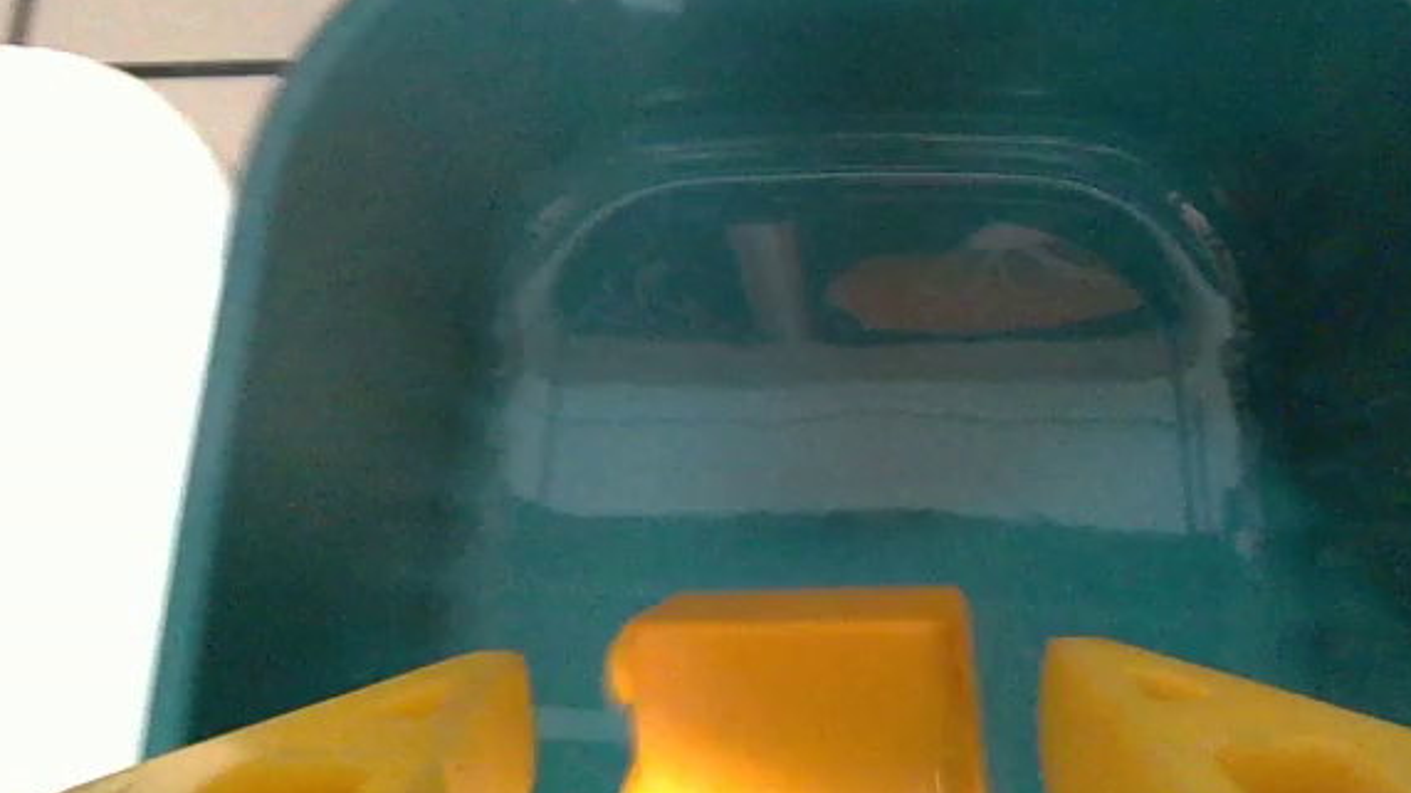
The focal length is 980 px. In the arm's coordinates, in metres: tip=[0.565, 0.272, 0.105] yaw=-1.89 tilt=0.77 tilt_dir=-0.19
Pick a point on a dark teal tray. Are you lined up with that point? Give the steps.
Dark teal tray: pixel (554, 371)
Spot straight below the gripper: (835, 670)
Error right in the image ≈ -0.050 m
Error up in the image ≈ 0.054 m
Image right, in the arm's axes = (cos(yaw), sin(yaw)) = (cos(-1.89), sin(-1.89)) = (-0.314, -0.949)
Image up, in the arm's axes = (-sin(yaw), cos(yaw)) = (0.949, -0.314)
Move = error right × image right + error up × image up = -0.050 × (-0.314, -0.949) + 0.054 × (0.949, -0.314) = (0.067, 0.030) m
New position = tip + move = (0.565, 0.272) + (0.067, 0.030) = (0.632, 0.302) m
Distance to move = √(0.067² + 0.030²) = 0.073 m
Lined up (within 0.02 m)? 0.073 ≥ 0.02, so no
